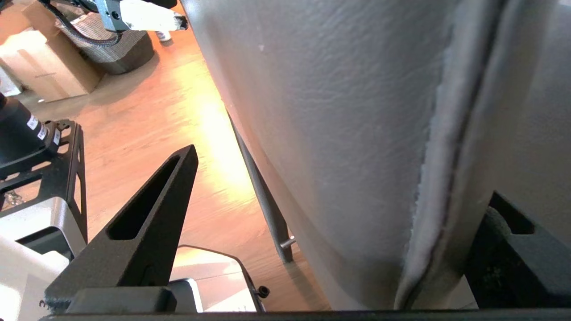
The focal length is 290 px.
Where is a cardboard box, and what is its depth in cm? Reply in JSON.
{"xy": [42, 58], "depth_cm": 150.2}
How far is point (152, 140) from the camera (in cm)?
124.4
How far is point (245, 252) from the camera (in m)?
0.810
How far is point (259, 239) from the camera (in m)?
0.828
